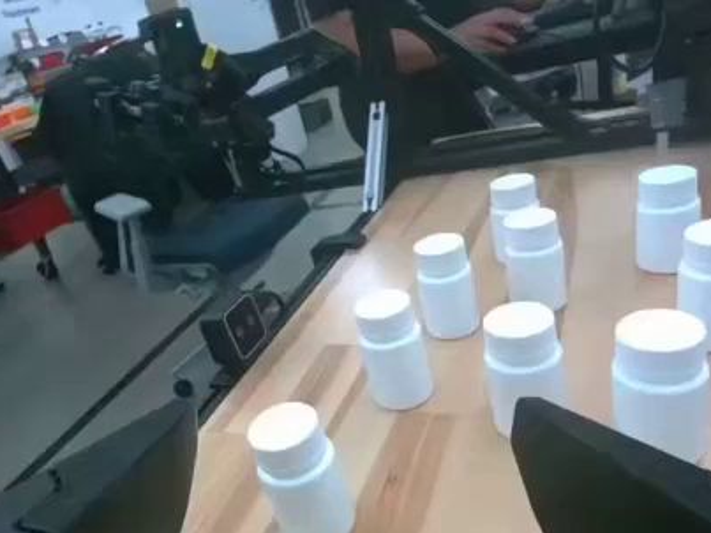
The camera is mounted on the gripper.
Horizontal direction for moving the bottle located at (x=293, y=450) to the cap located at (x=521, y=337)? (left/right)
Answer: right
In this photo, which way must the bottle travel vertically to reach the cap located at (x=521, y=337): up or down?
Answer: up
Does the cap located at (x=521, y=337) measure under 1.6 centimeters across?
Answer: no
